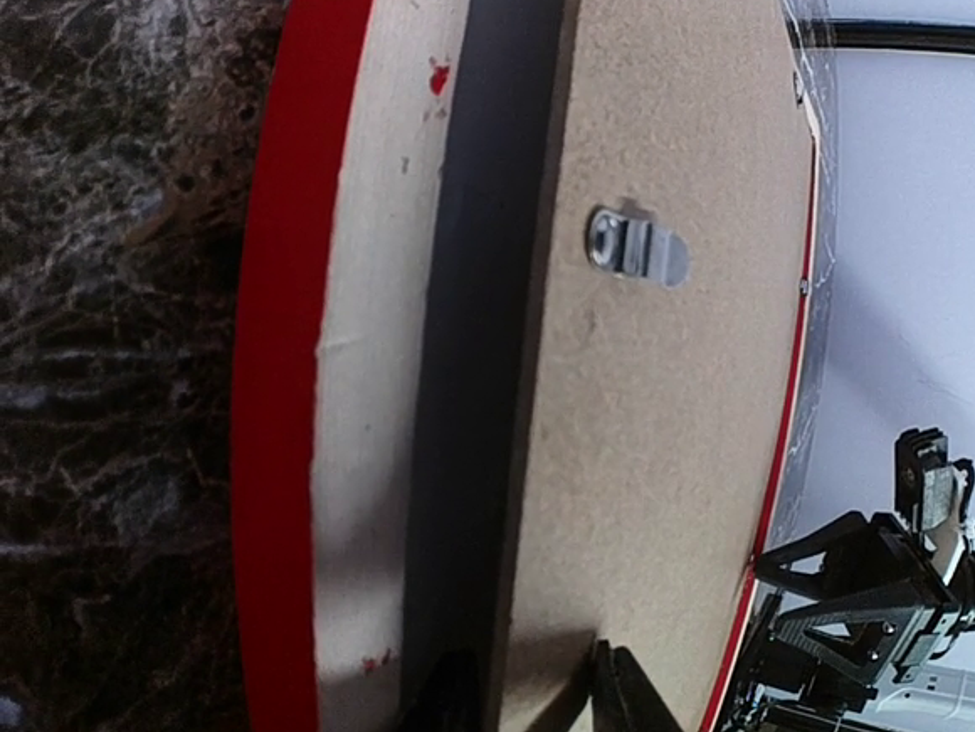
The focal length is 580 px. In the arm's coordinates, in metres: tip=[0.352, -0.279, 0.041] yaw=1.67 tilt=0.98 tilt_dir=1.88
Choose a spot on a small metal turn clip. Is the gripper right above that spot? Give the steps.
Small metal turn clip: at (637, 244)
Going straight down, the gripper lands at: (537, 672)
Gap right in the image ~ 0.029 m
Gap up in the image ~ 0.070 m
Image right, in the arm's axes = (cos(yaw), sin(yaw)) = (cos(1.67), sin(1.67)) = (-0.099, 0.995)
Image up, in the arm's axes = (-sin(yaw), cos(yaw)) = (-0.995, -0.099)
Move = gap right * image right + gap up * image up = 0.029 * (-0.099, 0.995) + 0.070 * (-0.995, -0.099) = (-0.073, 0.022) m
New position = tip + move = (0.352, -0.279) + (-0.073, 0.022) = (0.279, -0.257) m
Distance to move = sqrt((-0.073)**2 + 0.022**2) = 0.076 m
Lined up (within 0.02 m)? 0.076 >= 0.02, so no
